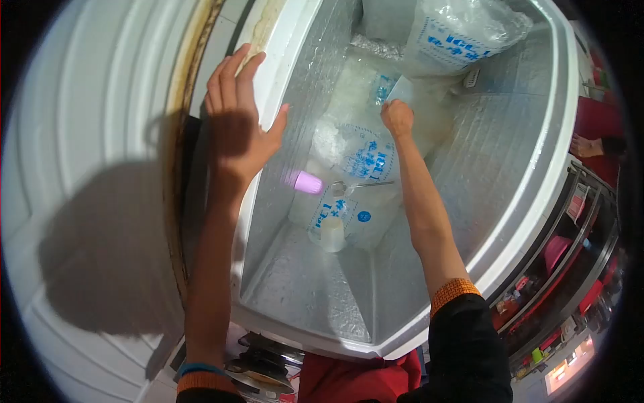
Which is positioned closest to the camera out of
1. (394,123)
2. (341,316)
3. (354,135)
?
(394,123)

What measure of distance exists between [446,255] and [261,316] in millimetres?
459

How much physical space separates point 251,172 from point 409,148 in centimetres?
33.6

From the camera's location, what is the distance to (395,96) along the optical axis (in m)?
0.52

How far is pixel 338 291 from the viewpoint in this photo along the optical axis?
24.97 inches

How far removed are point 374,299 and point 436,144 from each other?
0.57m

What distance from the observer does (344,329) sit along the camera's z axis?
51.1 centimetres

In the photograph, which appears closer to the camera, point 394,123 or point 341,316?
point 394,123

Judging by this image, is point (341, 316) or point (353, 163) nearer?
point (341, 316)

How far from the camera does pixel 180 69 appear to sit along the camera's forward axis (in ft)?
0.51

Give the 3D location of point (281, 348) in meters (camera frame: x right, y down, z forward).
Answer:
(-0.205, 0.826, 0.944)

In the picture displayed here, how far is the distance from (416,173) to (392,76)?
0.46m

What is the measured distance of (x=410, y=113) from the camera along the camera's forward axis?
1.625 feet

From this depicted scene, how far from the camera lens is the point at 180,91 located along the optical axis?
175 millimetres

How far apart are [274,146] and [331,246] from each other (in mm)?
584

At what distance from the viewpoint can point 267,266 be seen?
629 millimetres

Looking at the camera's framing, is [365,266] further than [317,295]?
Yes

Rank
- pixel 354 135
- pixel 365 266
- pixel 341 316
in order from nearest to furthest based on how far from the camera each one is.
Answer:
pixel 341 316 → pixel 354 135 → pixel 365 266

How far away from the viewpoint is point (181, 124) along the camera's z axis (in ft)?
0.67

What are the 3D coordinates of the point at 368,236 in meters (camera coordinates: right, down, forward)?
(0.204, 0.134, 0.810)

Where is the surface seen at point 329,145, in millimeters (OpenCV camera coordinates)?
(38, -179, 632)

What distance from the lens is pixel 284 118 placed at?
27.5 cm

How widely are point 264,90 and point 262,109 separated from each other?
2.8 centimetres
